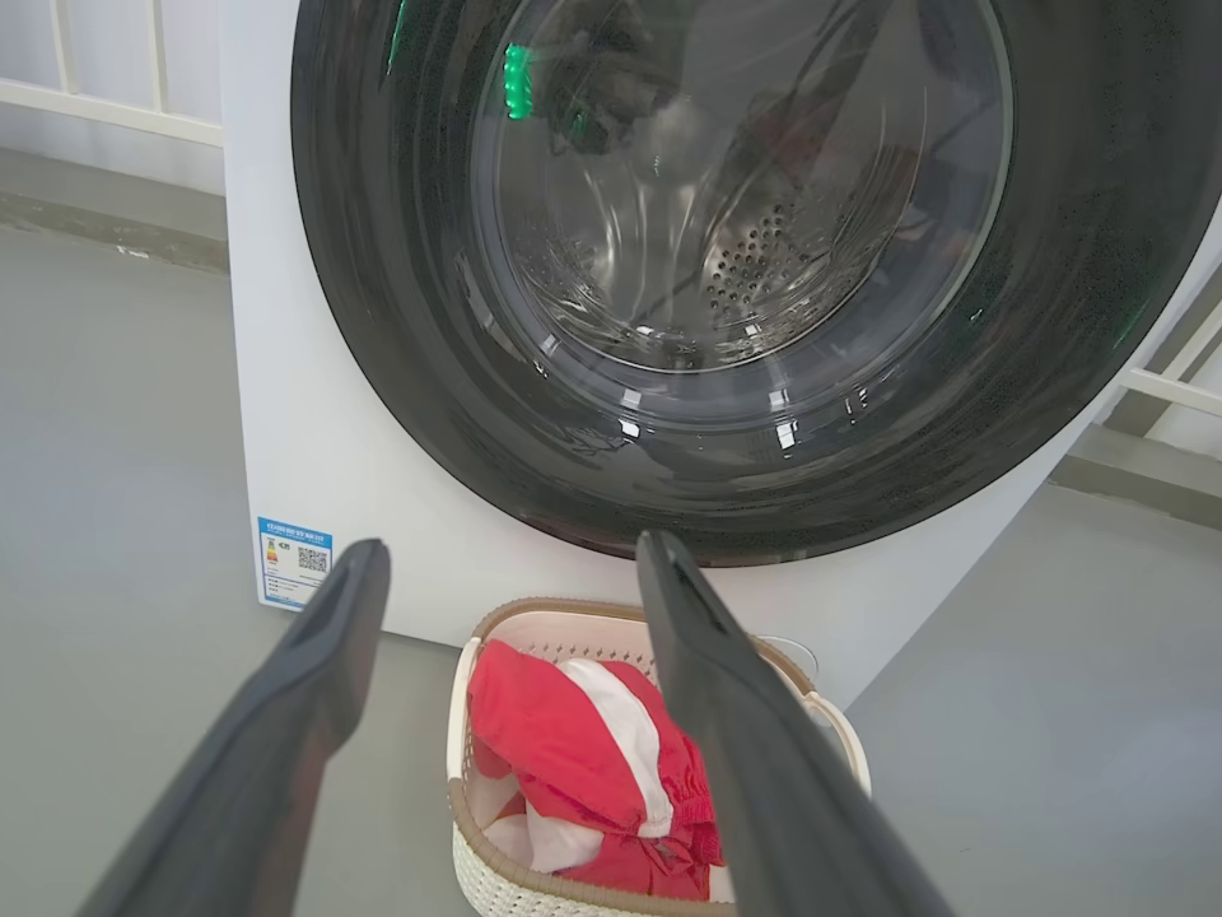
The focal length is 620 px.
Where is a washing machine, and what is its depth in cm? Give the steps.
Position in the image: (716, 271)
Edges: (237, 351), (1141, 351)
Size in pixels = 1141 - 237 = 904 px
Real size ~ 54.3 cm
Distance from the camera = focal length * real size / size in pixels = 620 * 54.3 / 904 = 37.2 cm
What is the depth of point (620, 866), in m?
0.393
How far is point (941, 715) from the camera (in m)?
0.648
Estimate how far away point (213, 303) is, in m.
1.006
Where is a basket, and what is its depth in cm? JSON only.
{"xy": [558, 628], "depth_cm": 50.6}
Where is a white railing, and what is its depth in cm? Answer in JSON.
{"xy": [161, 119], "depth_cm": 100.6}
